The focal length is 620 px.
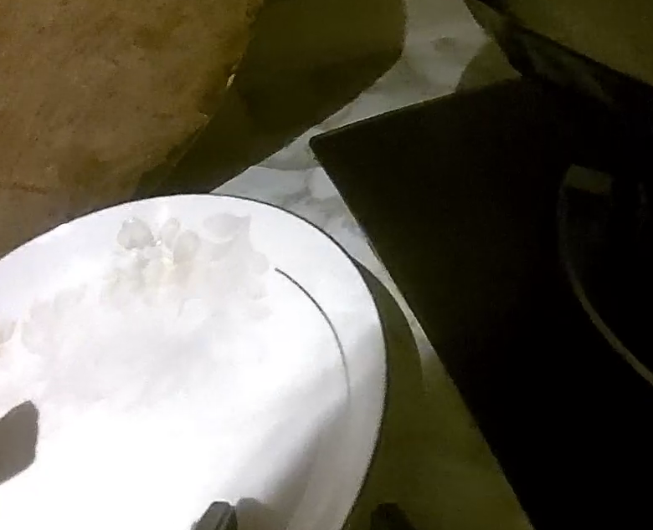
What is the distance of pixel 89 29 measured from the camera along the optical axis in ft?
0.727

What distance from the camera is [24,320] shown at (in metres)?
0.238

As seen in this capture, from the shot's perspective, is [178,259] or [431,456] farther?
[178,259]

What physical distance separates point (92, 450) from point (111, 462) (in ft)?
0.053

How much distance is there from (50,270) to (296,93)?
0.172m

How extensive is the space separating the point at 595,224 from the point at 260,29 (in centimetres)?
22.4

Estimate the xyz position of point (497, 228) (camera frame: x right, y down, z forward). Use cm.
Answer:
(6.6, -1.5, 23.5)

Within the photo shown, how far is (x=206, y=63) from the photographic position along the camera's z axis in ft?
0.828

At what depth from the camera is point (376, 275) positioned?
0.787 feet

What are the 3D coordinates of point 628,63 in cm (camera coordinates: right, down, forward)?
(4.8, -3.4, 9.0)

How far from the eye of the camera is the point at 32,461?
8.05 inches

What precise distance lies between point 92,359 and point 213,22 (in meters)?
0.144

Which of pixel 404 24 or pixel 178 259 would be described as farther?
pixel 404 24

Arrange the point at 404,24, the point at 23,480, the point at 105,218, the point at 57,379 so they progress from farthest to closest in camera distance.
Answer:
the point at 404,24 → the point at 105,218 → the point at 57,379 → the point at 23,480

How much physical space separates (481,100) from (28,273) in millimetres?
233

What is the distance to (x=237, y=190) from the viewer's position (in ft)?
0.996

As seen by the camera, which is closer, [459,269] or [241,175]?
[459,269]

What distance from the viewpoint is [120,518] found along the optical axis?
16.8cm

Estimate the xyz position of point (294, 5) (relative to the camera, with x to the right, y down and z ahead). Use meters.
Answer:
(-0.018, -0.155, 0.348)

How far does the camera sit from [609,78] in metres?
0.098

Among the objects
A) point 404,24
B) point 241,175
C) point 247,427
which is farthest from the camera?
point 404,24

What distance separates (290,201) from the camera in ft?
0.942

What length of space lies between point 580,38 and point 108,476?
180mm
